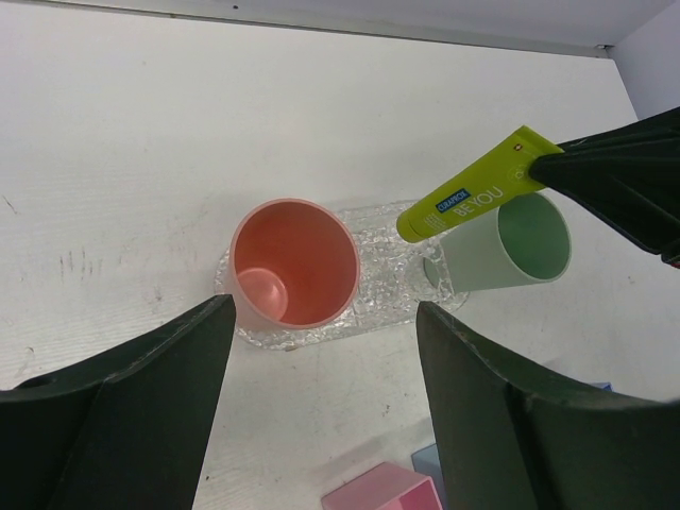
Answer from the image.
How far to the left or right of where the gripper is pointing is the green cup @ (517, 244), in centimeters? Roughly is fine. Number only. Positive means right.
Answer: +18
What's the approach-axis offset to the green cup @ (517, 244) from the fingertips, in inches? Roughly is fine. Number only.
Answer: 8
